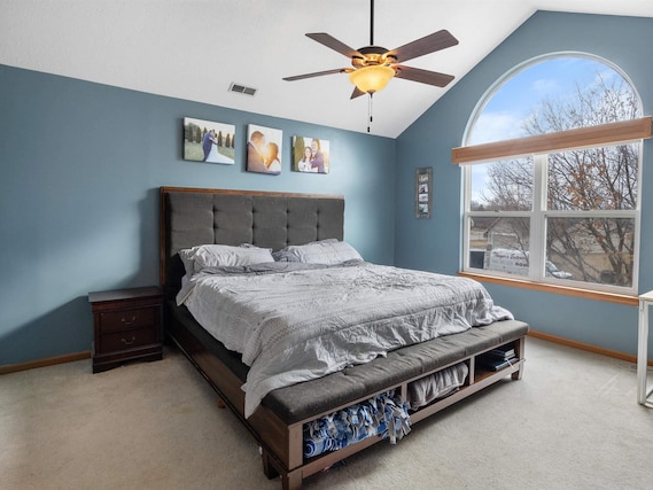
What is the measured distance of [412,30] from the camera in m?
3.42

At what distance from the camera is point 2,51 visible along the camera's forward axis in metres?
2.79

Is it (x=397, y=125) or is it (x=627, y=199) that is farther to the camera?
(x=397, y=125)

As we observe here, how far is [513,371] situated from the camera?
2684 millimetres

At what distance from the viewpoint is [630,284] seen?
325 centimetres

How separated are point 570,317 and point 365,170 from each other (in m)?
2.92

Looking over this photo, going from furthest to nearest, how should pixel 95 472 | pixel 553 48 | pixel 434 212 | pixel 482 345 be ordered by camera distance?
pixel 434 212
pixel 553 48
pixel 482 345
pixel 95 472

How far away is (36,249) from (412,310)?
9.87 feet

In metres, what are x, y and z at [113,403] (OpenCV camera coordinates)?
(-1.40, 1.04, 2.47)

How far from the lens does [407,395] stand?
2.08 meters

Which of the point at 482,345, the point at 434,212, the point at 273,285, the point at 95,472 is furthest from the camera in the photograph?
the point at 434,212

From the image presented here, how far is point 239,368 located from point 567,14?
4193mm

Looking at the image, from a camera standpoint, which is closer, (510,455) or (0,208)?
(510,455)

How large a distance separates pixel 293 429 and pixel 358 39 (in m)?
3.26

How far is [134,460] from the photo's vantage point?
1.89m

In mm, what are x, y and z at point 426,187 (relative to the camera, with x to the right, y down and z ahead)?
(1320, -756, 4837)

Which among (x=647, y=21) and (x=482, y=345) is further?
(x=647, y=21)

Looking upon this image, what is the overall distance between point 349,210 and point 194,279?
241cm

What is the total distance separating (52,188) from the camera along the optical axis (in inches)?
122

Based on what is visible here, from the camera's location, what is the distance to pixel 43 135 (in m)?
3.04

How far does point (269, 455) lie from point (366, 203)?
149 inches

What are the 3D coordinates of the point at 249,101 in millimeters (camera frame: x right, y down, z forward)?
(-797, -1496, 3879)

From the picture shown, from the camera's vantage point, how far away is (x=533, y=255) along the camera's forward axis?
3.91 m
